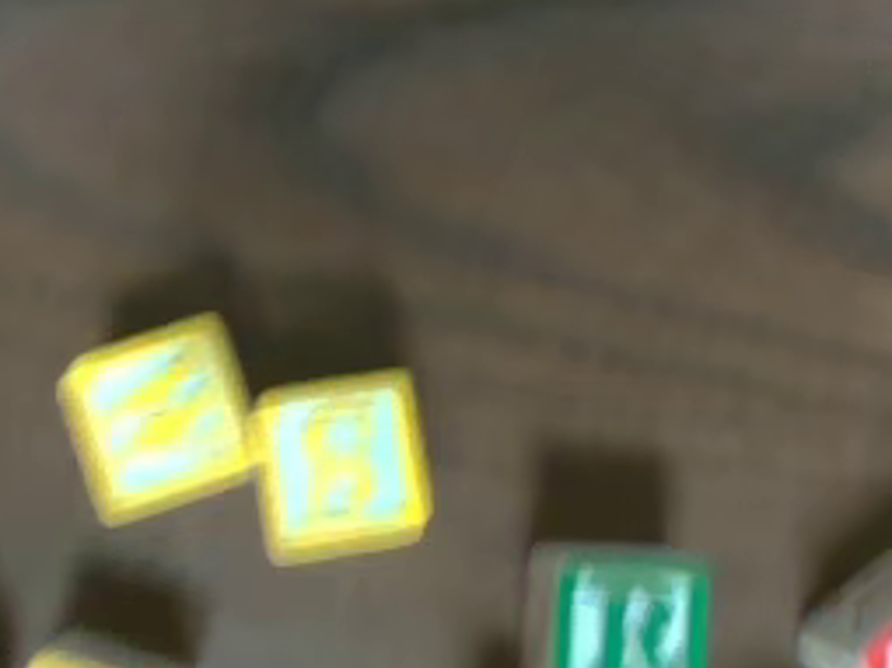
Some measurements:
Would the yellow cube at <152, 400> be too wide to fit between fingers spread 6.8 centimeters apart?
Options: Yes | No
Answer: No
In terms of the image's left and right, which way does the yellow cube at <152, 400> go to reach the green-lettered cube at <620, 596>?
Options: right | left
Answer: right
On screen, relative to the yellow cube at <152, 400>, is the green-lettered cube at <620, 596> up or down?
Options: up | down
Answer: down
